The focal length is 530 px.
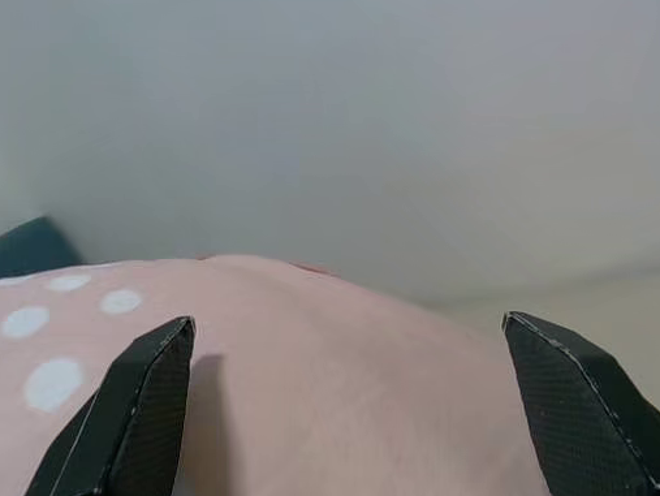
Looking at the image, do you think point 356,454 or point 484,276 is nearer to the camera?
point 356,454

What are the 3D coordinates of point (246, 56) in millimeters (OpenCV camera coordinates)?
(-128, -293, 803)

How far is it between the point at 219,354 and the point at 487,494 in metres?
0.066

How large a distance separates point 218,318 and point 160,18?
2.597 ft

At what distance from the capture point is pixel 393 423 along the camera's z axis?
0.115 metres

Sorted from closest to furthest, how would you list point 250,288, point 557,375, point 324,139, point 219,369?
1. point 557,375
2. point 219,369
3. point 250,288
4. point 324,139

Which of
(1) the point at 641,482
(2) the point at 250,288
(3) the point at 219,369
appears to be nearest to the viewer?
(1) the point at 641,482

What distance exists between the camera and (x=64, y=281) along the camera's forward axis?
0.161 meters

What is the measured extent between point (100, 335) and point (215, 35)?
2.503 ft

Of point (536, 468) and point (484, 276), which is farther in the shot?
point (484, 276)

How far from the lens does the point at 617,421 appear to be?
0.248 feet

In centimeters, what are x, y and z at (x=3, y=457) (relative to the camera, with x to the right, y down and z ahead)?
(-6.3, 4.0, 9.7)

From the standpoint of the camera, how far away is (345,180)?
0.837m

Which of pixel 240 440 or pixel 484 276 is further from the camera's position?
pixel 484 276

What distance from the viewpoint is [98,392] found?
8.0 cm

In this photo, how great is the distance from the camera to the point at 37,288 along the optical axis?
15.7 centimetres

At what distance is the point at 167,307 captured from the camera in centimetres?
14.2

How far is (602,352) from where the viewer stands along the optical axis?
3.49 inches

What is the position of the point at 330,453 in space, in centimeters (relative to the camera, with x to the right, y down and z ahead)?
(0.0, 4.0, 10.3)

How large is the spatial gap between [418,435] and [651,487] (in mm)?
54

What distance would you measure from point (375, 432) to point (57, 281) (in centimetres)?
11.2

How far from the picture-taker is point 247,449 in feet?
0.339

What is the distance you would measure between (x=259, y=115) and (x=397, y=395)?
754mm
